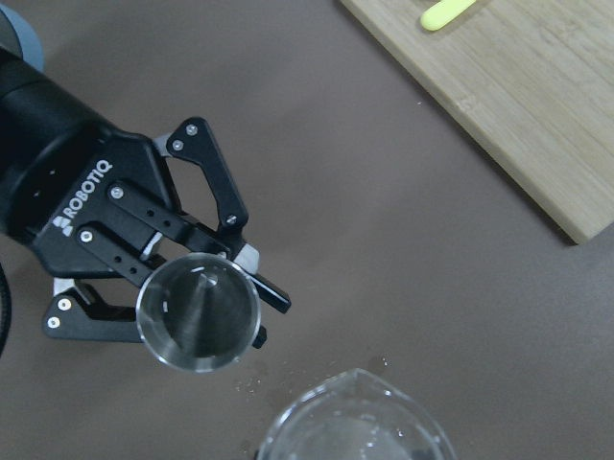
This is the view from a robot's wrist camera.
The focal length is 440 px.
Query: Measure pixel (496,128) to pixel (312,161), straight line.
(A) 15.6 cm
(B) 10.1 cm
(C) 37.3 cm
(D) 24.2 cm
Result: A
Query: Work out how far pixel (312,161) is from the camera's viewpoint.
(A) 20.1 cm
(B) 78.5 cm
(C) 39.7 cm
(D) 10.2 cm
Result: C
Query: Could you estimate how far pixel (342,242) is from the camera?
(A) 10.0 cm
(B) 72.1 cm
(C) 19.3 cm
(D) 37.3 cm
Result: D
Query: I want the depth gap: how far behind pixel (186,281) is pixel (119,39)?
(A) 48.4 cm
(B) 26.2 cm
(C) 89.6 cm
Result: B
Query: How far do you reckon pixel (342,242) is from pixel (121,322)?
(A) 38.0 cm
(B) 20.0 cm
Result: B
